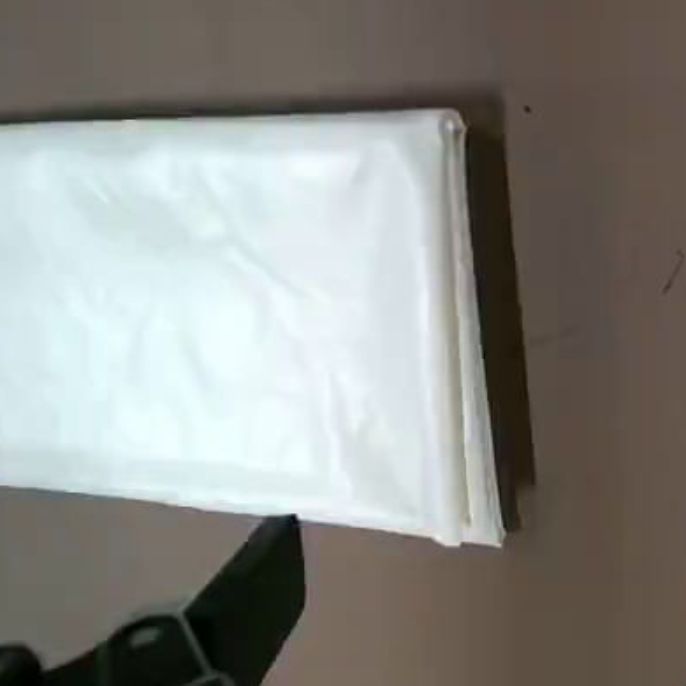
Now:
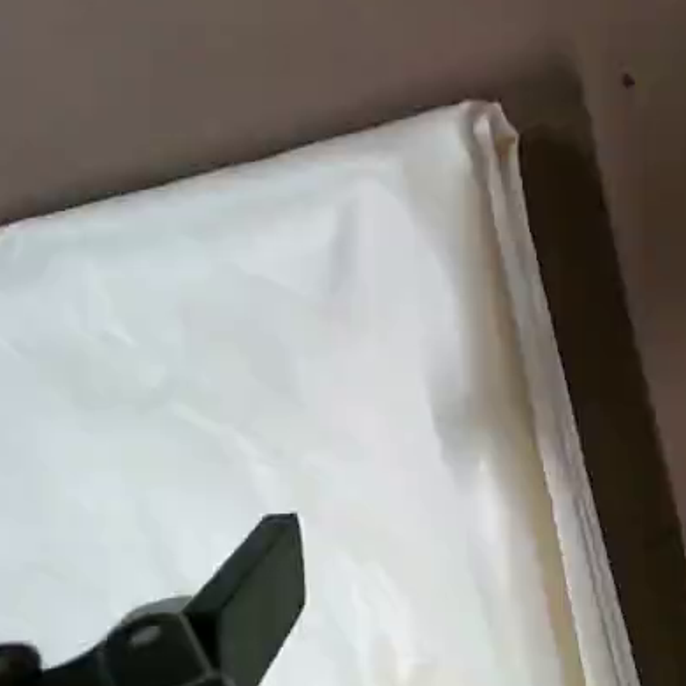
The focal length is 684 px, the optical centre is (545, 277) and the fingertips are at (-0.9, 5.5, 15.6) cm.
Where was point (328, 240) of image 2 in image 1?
[351, 169]
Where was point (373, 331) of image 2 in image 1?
[370, 224]
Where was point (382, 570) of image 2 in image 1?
[349, 361]
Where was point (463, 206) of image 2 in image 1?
[431, 162]
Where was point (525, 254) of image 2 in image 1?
[460, 191]
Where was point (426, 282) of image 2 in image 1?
[405, 200]
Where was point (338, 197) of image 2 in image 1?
[361, 146]
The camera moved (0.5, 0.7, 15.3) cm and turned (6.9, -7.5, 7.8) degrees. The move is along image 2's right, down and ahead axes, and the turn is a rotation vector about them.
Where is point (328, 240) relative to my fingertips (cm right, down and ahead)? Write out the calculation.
In image 1: (351, 169)
Lens distortion: small
Without the rotation = (351, 169) rotated by (-6.9, 7.5, -7.8) degrees = (439, 274)
Disparity in x = 439 - 328 = 111 px
Pixels from centre = 439 - 545 = -106 px
Depth = (focal length × move right - pixels from centre × move ahead) / disparity = (684 × 0.5 - (-106) × 15.3) / 111 = (342 - (-1621.8)) / 111 = 1963.8 / 111 = 17.7 cm
Right of the camera = (x - centre x) × depth / focal length = (328 - 545) × 17.7 / 684 = -5.6 cm
Down from the camera = (y - centre y) × depth / focal length = (240 - 277) × 17.7 / 684 = -1.0 cm
From the fingertips = (right, down, depth) - fingertips = (-5.6, -1.0, 17.7) - (-0.9, 5.5, 15.6) = (-4.7, -6.5, 2.1) cm
Would the fingertips close on that exact spot? no
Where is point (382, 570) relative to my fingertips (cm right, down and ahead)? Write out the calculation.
In image 1: (349, 361)
Lens distortion: small
Without the rotation = (349, 361) rotated by (-6.9, 7.5, -7.8) degrees = (458, 463)
Disparity in y = 463 - 570 = -107 px
Pixels from centre = 463 - 277 = 186 px
Depth = (focal length × move down - pixels from centre × move ahead) / disparity = (684 × 0.7 - 186 × 15.3) / (-107) = (478.8 - 2845.8) / (-107) = -2367 / (-107) = 22.1 cm
Right of the camera = (x - centre x) × depth / focal length = (382 - 545) × 22.1 / 684 = -5.3 cm
Down from the camera = (y - centre y) × depth / focal length = (570 - 277) × 22.1 / 684 = 9.5 cm
From the fingertips = (right, down, depth) - fingertips = (-5.3, 9.5, 22.1) - (-0.9, 5.5, 15.6) = (-4.4, 4.0, 6.5) cm
Would the fingertips close on that exact spot? no
